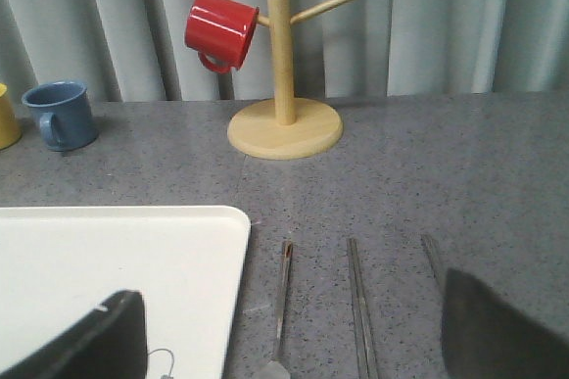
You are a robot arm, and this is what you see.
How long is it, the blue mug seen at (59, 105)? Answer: I'd say 3.7in.
